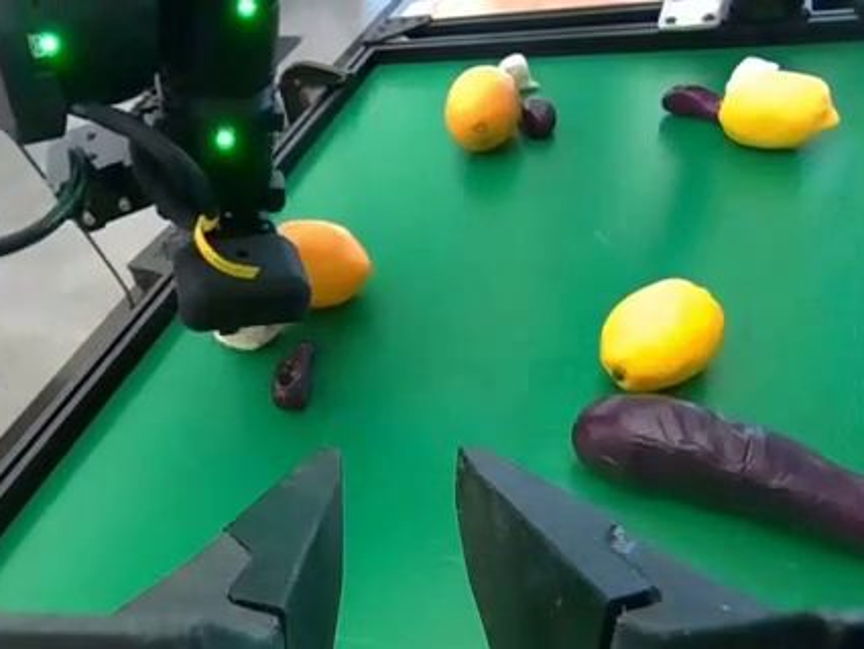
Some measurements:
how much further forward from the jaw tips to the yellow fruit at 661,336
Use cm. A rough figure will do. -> ~21 cm.
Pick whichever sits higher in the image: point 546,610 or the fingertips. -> The fingertips.
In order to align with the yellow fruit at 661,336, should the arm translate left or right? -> Right.
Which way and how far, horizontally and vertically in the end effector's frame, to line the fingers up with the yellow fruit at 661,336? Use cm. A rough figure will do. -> Right: 15 cm, down: 4 cm.
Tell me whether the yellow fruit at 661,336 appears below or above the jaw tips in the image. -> Above.
